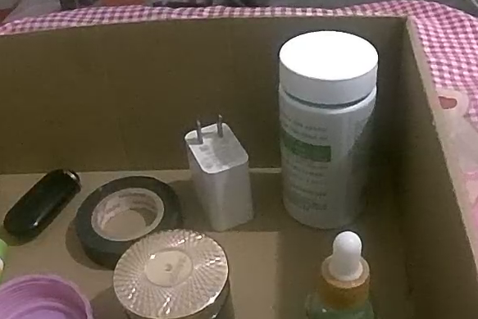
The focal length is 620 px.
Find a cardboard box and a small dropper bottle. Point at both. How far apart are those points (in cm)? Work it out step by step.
Cardboard box: pixel (105, 100), depth: about 37.3 cm
Small dropper bottle: pixel (338, 311), depth: about 24.3 cm
Offset in the image plane: about 17.5 cm
Depth offset = 37.3 - 24.3 = 13.0 cm
Total distance = sqrt(offset in the image plane^2 + depth offset^2) = sqrt(17.5^2 + 13.0^2) = 21.8 cm
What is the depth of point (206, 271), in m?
0.290
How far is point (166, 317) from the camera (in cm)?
27.3
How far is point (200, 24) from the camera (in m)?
0.341
